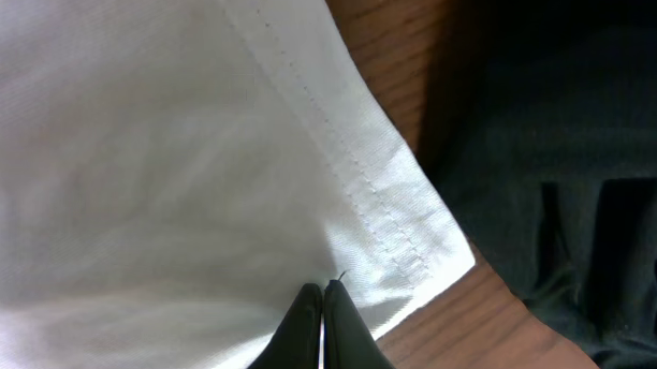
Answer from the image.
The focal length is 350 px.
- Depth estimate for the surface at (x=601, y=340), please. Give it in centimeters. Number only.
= 12.5
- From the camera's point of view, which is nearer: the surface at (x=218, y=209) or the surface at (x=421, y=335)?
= surface at (x=218, y=209)
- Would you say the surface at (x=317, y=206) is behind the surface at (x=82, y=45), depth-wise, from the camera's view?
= Yes
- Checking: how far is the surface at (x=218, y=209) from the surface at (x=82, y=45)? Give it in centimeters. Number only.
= 4.3
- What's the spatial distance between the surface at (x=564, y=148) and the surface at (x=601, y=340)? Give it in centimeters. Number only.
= 9.1
